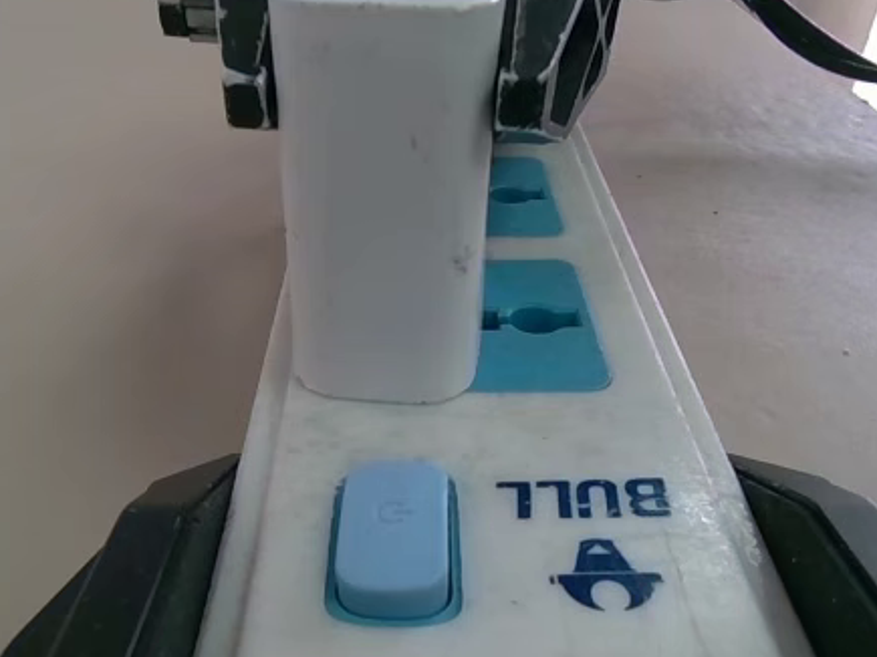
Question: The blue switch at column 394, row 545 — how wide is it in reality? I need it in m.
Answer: about 0.012 metres

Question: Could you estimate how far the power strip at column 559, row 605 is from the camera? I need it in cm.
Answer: about 7.7 centimetres

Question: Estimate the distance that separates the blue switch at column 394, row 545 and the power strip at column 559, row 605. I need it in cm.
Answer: about 1.7 centimetres

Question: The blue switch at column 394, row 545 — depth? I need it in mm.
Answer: about 80 millimetres

